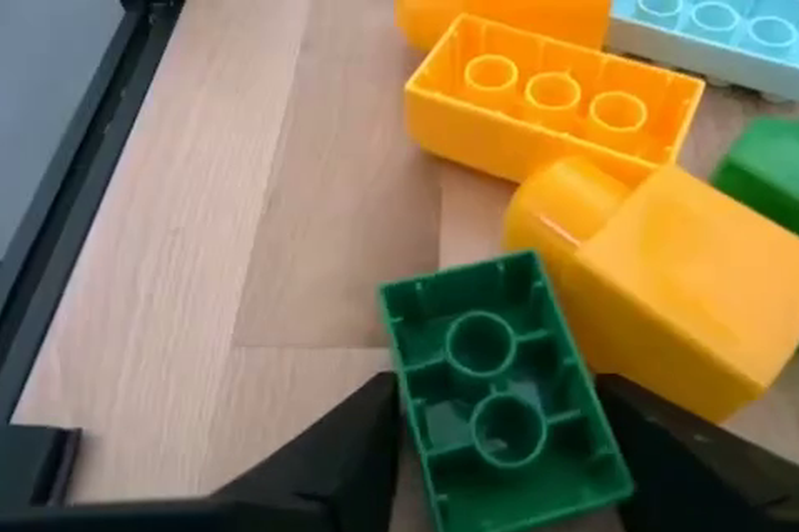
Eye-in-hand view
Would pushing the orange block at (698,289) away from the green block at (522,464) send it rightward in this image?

Yes.

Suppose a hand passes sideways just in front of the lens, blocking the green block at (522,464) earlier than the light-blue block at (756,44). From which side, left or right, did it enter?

Left.

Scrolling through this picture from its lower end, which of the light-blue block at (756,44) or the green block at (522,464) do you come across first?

The green block.

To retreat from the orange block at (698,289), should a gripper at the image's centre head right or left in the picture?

Left.

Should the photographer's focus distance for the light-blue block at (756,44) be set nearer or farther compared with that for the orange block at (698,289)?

Farther.

